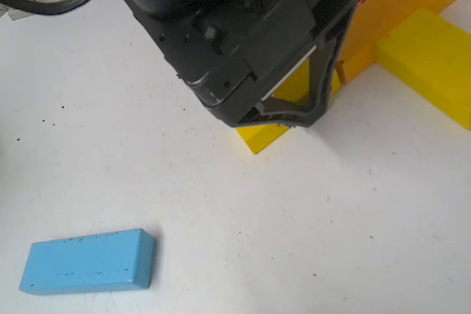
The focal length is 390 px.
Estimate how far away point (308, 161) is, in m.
0.203
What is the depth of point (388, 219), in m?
0.172
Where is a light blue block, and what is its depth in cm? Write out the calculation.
Position in the image: (108, 260)
Endpoints: (85, 236), (89, 292)
Apparent size = sqrt((89 - 85)^2 + (292 - 236)^2) = 56 px
True size: about 3.1 cm
Depth = focal length * true size / apparent size = 390 * 3.1 / 56 = 21.6 cm
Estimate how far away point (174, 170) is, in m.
0.242
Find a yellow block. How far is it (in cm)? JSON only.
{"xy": [459, 72], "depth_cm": 17.5}
